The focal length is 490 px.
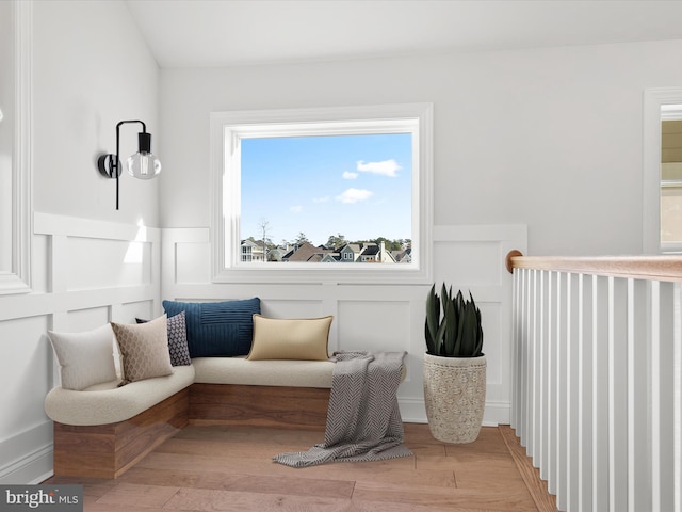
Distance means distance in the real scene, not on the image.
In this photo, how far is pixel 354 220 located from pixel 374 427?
1.32 meters

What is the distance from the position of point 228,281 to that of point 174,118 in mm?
1093

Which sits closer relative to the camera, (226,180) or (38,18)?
(38,18)

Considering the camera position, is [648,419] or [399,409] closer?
[648,419]

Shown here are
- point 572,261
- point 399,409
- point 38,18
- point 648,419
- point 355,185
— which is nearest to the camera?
point 648,419

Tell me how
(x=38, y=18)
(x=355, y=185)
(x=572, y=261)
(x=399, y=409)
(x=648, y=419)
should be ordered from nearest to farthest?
1. (x=648, y=419)
2. (x=572, y=261)
3. (x=38, y=18)
4. (x=399, y=409)
5. (x=355, y=185)

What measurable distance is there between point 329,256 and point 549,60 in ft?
5.69

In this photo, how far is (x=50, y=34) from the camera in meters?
2.18

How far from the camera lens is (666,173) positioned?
9.33 feet

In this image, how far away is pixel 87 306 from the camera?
95.5 inches

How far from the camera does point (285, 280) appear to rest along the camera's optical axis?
3.03 m

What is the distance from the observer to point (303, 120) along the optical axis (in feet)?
9.87

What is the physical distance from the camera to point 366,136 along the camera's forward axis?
3.14 meters

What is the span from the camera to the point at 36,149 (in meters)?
2.08

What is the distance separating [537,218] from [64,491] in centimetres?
262

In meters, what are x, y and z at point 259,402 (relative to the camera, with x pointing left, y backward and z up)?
(0.44, -2.64, -0.78)

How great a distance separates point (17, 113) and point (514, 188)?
2.45 meters

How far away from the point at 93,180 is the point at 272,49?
1289 millimetres

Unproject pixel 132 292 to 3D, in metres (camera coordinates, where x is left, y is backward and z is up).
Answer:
(1.20, -2.84, -0.21)

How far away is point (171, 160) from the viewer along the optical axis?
315 cm

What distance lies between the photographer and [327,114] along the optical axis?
2982 mm

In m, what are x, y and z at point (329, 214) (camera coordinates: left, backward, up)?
(0.07, -3.22, 0.27)

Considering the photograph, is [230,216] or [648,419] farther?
[230,216]
